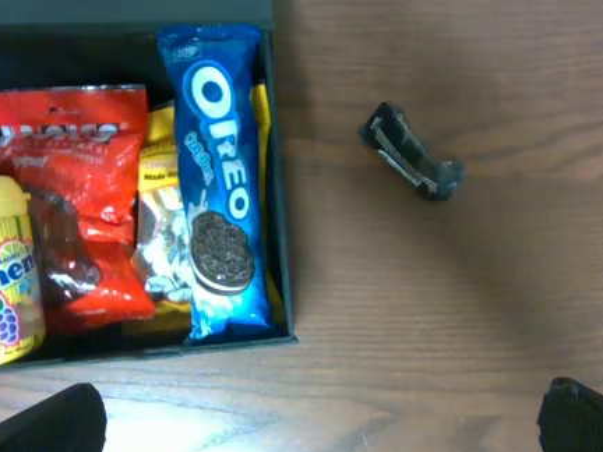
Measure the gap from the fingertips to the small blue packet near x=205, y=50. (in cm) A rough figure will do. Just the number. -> 22
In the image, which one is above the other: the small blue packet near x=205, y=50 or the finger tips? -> the small blue packet near x=205, y=50
